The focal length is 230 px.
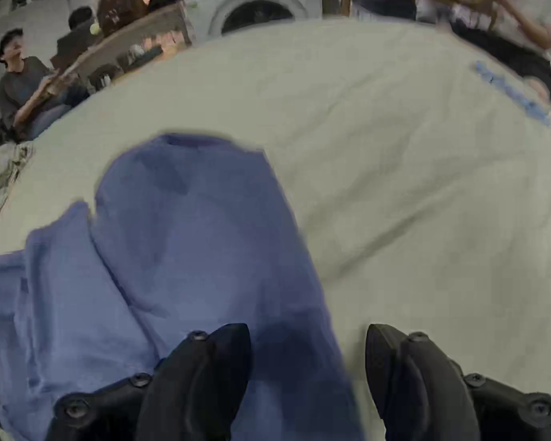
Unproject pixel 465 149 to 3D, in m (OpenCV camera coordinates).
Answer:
(0.163, -0.065, 0.144)

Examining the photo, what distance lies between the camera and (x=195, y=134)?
0.21m

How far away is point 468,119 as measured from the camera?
0.536 feet

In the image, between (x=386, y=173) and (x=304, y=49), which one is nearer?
(x=386, y=173)

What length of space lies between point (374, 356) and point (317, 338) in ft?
0.13

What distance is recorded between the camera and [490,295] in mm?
89

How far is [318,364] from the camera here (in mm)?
120

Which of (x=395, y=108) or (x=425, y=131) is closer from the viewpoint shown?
(x=425, y=131)

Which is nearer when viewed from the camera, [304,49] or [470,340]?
[470,340]

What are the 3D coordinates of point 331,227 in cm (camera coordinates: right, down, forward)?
(3.4, 0.4, 13.4)

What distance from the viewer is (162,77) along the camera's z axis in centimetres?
37.1

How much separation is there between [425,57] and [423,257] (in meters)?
0.35

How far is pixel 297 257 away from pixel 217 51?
0.46 m

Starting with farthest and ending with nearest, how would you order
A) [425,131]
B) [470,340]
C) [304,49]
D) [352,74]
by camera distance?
1. [304,49]
2. [352,74]
3. [425,131]
4. [470,340]

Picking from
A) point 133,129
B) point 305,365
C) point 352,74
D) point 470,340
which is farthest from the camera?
point 133,129

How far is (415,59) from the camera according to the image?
0.791ft

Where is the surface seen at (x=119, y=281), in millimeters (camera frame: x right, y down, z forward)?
(-150, 55, 180)

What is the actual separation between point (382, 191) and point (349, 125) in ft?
0.24

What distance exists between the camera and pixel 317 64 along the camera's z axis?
25.2cm

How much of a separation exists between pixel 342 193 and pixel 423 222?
0.06m

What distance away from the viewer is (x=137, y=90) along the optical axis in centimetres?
37.1

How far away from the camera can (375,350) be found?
117 mm

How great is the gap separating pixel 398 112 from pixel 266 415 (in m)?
0.28
